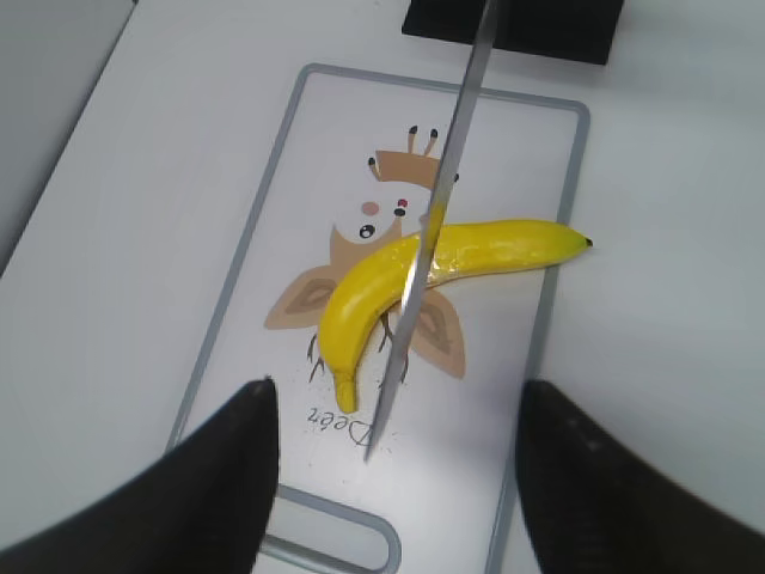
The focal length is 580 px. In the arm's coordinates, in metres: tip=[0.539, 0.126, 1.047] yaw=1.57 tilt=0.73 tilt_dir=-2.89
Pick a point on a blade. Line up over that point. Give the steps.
Blade: pixel (402, 331)
Going straight down, the gripper lands at: (481, 466)
Error right in the image: about -0.047 m
Error up in the image: about 0.083 m
Image right, in the arm's axes = (cos(yaw), sin(yaw)) = (cos(1.57), sin(1.57)) = (0.001, 1.000)
Image up, in the arm's axes = (-sin(yaw), cos(yaw)) = (-1.000, 0.001)
Move = error right * image right + error up * image up = -0.047 * (0.001, 1.000) + 0.083 * (-1.000, 0.001) = (-0.083, -0.047) m
New position = tip + move = (0.539, 0.126) + (-0.083, -0.047) = (0.456, 0.079) m
Length of the move = sqrt((-0.083)^2 + (-0.047)^2) = 0.095 m
Already lined up (within 0.02 m)? 0.095 >= 0.02, so no
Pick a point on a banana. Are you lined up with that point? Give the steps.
Banana: pixel (471, 250)
Going straight down, the gripper lands at: (481, 466)
Error right in the image: about 0.002 m
Error up in the image: about 0.128 m
Image right, in the arm's axes = (cos(yaw), sin(yaw)) = (cos(1.57), sin(1.57)) = (0.001, 1.000)
Image up, in the arm's axes = (-sin(yaw), cos(yaw)) = (-1.000, 0.001)
Move = error right * image right + error up * image up = 0.002 * (0.001, 1.000) + 0.128 * (-1.000, 0.001) = (-0.128, 0.002) m
New position = tip + move = (0.539, 0.126) + (-0.128, 0.002) = (0.411, 0.128) m
Length of the move = sqrt((-0.128)^2 + 0.002^2) = 0.128 m
Lined up (within 0.02 m)? 0.128 >= 0.02, so no
